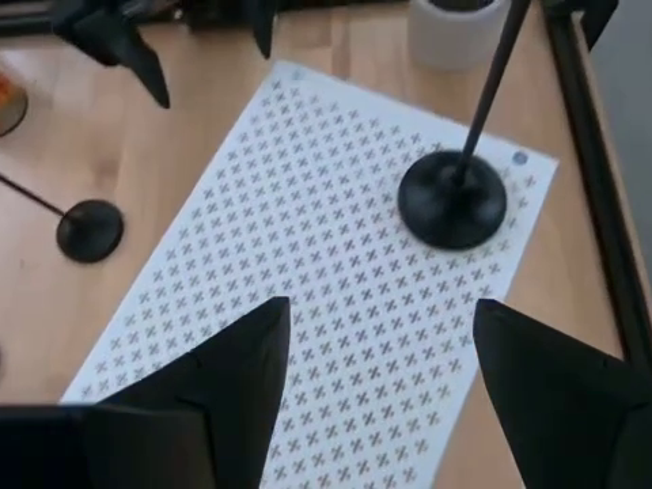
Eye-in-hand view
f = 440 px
Question: What distance separates point column 459, row 106 from the camera (mm)?
Answer: 458 millimetres

Question: how far away is point column 628, row 155 from the camera in this shot
(Unit: mm)
Answer: 1293 millimetres

Question: I need to know which of point column 189, row 367 and point column 55, row 307 is farther from the camera.
Answer: point column 55, row 307

Question: what depth is point column 644, row 94 at
(Unit: mm)
Answer: 1344 millimetres

Question: Which is nearer to the camera, would you say: point column 351, row 432 or point column 546, row 106?
Answer: point column 351, row 432

